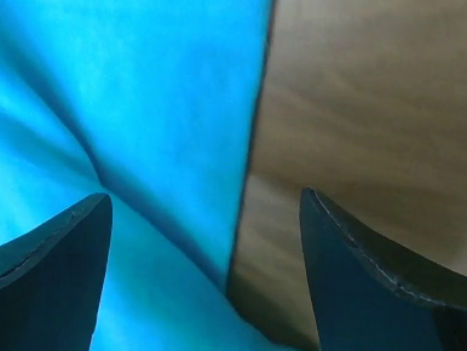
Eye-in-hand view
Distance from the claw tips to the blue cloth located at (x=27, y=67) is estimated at 3.9 in.
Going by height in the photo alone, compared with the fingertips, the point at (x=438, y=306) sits lower.
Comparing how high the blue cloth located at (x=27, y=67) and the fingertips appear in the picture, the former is higher.
